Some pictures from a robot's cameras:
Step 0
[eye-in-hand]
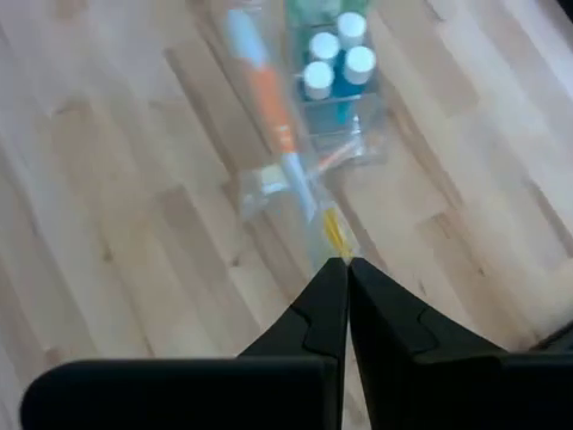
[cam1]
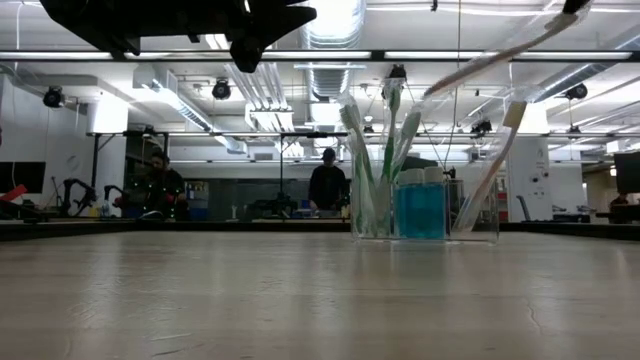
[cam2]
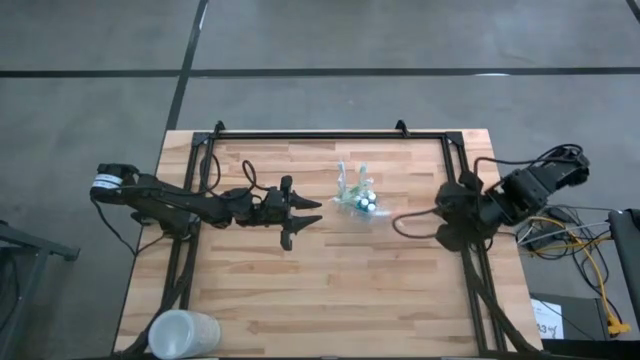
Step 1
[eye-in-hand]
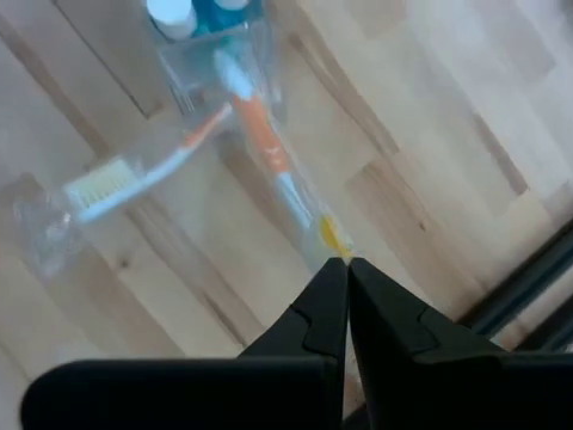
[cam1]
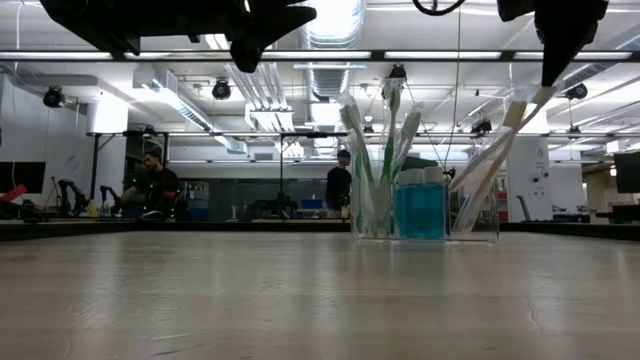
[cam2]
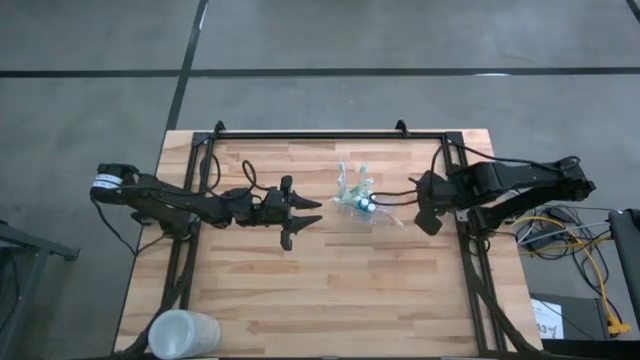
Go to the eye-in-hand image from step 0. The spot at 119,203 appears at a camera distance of 382mm.
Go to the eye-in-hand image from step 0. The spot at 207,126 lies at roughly 392mm from the camera.
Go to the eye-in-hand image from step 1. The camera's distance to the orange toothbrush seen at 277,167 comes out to 303mm.
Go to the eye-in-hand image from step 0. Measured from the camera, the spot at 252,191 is 379mm away.
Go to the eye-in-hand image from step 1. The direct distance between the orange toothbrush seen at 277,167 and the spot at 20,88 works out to 189mm.
